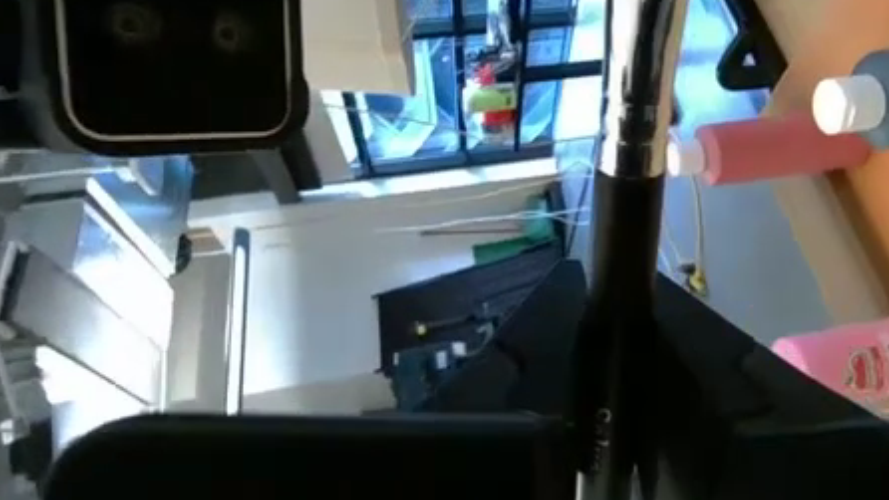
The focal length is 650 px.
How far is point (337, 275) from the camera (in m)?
4.437
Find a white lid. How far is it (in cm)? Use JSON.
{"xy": [846, 102], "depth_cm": 30.1}
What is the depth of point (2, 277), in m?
2.366
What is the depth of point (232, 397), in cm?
365.2
